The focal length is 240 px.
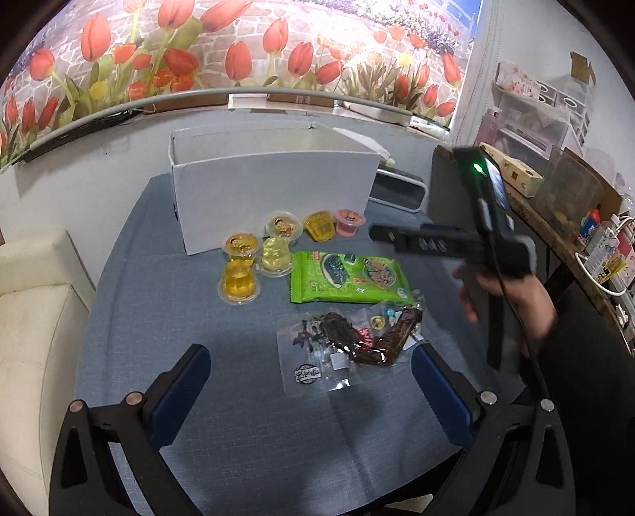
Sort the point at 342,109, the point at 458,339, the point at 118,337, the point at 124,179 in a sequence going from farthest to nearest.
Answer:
the point at 342,109, the point at 124,179, the point at 458,339, the point at 118,337

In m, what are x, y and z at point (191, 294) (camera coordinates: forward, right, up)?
(0.238, -0.130, -0.022)

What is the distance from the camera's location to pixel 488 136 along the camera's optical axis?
2.055ft

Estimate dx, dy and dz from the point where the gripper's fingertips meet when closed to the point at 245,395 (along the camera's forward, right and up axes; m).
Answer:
(0.048, -0.055, -0.064)

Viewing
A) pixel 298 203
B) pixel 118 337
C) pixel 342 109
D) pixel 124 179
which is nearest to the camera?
pixel 118 337

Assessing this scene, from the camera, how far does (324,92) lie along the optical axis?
487 mm

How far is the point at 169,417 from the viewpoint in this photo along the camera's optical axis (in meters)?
0.064

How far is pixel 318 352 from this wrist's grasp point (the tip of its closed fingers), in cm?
8.3

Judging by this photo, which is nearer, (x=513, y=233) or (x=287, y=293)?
(x=513, y=233)

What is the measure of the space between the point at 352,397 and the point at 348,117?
0.642 metres

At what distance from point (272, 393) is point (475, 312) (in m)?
0.204

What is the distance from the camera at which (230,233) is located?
290mm

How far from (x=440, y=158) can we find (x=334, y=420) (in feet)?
2.887

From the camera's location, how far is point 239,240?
0.877 feet

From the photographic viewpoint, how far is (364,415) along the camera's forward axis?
179 millimetres

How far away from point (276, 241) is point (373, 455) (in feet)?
0.783

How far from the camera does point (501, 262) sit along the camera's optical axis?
15.0 cm

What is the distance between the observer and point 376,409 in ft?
0.605

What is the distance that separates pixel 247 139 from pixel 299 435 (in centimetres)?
45.5

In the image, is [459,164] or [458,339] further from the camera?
[458,339]

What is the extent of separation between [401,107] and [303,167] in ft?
1.887

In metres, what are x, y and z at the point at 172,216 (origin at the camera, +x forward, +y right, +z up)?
(0.329, -0.221, 0.091)

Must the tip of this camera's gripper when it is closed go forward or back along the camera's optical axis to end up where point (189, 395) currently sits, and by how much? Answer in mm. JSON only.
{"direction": "back", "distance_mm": 49}

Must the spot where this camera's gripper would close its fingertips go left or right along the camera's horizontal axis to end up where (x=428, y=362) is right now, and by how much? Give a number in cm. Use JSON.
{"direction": "right", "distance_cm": 4.9}

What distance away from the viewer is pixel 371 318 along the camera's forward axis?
23.8cm

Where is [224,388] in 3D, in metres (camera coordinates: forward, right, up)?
(0.178, -0.074, -0.095)

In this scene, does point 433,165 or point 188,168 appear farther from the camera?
point 433,165
